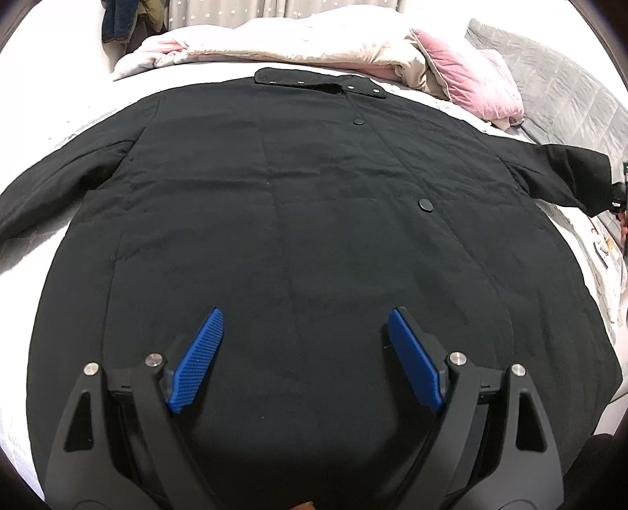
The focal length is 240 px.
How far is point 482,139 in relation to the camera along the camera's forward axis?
0.311m

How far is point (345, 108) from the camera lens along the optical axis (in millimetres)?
278

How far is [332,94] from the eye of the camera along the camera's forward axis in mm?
309

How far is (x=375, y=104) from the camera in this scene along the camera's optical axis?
0.986 ft

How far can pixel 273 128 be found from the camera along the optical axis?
8.99 inches

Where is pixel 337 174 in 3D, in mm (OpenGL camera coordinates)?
(26, 62, -184)

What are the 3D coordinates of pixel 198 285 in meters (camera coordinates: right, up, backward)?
(-0.056, -0.017, -0.117)

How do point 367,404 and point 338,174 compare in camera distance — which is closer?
point 367,404

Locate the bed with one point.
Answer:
(47,129)

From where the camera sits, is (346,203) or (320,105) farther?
(320,105)

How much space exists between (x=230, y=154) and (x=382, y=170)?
0.435 feet

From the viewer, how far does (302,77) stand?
33.5 centimetres

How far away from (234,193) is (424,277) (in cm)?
13.8

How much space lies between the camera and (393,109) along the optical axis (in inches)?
11.89

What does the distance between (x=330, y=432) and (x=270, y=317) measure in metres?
0.062

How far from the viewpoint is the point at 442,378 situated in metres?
0.062

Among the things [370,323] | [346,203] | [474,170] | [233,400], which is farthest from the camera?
[474,170]

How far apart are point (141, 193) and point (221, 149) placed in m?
0.082
